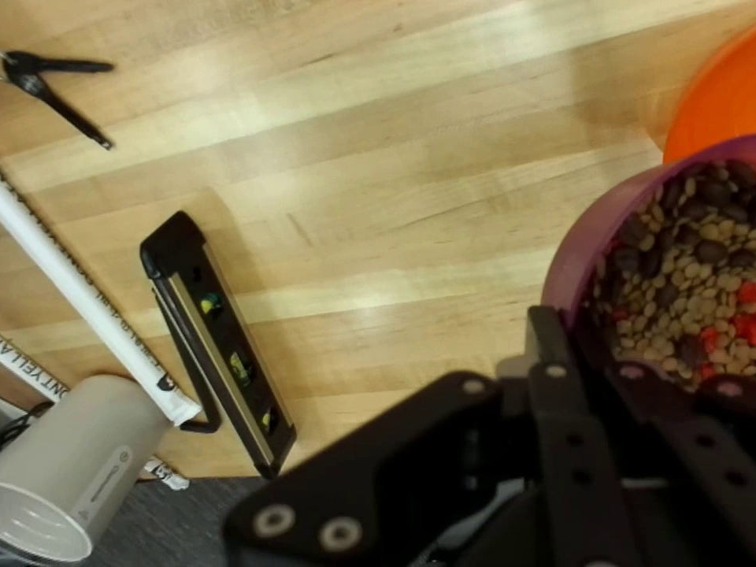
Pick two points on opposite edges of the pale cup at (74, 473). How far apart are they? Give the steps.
Physical size ≈ 9.4 cm
Edges: (31, 425), (113, 516)
Size in the image = √((113 − 31)² + (516 − 425)²) = 122 px
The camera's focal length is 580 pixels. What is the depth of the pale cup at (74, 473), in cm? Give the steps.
Distance = focal length × physical size ÷ size in the image = 580 × 9.4 ÷ 122 = 44.7 cm
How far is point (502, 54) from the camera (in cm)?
28.1
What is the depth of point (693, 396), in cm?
12.2
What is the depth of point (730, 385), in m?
0.120
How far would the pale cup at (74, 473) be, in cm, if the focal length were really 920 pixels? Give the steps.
Distance = focal length × physical size ÷ size in the image = 920 × 9.4 ÷ 122 = 70.9 cm
